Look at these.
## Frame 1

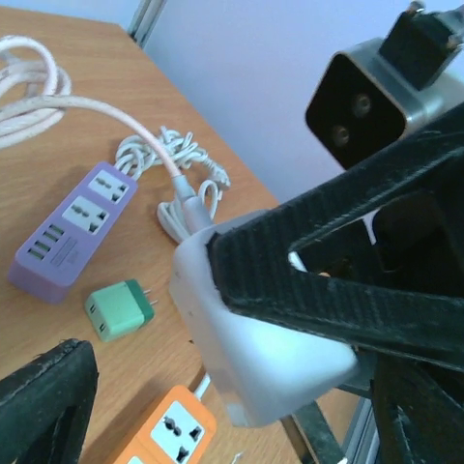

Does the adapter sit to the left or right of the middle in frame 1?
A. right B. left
B

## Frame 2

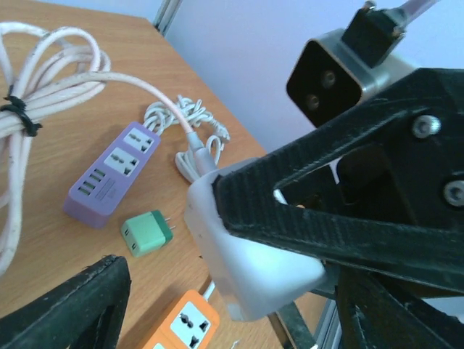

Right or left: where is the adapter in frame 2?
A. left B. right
A

